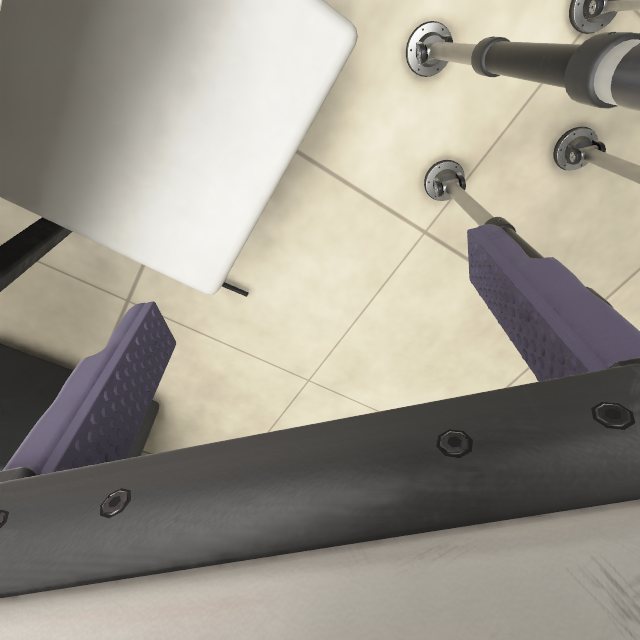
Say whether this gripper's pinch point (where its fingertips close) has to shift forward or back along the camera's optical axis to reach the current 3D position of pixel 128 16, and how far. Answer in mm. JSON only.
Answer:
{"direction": "forward", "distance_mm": 406}

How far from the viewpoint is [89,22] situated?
0.560 meters

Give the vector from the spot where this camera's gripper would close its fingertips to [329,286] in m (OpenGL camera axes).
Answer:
(0.030, 0.084, -1.051)

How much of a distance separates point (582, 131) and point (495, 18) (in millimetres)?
324

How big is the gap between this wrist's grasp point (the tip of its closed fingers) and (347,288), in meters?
1.063

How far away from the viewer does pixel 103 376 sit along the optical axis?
0.388 feet

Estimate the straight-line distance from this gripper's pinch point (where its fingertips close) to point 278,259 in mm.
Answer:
1017

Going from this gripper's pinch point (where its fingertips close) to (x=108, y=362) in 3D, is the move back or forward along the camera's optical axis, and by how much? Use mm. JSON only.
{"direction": "back", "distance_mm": 28}

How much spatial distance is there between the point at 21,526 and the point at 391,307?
1215 millimetres

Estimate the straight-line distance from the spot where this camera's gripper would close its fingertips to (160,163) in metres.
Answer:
0.612

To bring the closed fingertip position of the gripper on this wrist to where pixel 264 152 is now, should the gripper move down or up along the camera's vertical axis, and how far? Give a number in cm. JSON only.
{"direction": "up", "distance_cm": 24.9}

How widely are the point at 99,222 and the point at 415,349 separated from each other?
95.5 centimetres

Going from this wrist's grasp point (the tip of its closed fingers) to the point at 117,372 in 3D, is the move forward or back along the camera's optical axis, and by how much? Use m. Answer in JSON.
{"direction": "back", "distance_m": 0.031}

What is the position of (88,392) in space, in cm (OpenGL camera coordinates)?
(-6.2, -1.9, -11.3)

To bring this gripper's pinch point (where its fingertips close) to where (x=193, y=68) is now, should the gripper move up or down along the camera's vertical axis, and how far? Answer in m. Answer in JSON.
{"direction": "up", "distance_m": 0.341}

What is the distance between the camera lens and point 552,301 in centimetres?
9.8

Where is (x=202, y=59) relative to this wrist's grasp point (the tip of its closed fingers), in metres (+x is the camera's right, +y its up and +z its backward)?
(-0.160, 0.350, -0.435)

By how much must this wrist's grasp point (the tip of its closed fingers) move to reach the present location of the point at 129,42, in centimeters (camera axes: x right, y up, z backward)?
(-25.5, 36.5, -42.2)

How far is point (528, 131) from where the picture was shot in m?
0.993

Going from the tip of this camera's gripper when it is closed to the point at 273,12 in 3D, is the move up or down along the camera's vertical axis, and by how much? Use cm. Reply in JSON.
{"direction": "up", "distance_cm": 39.6}
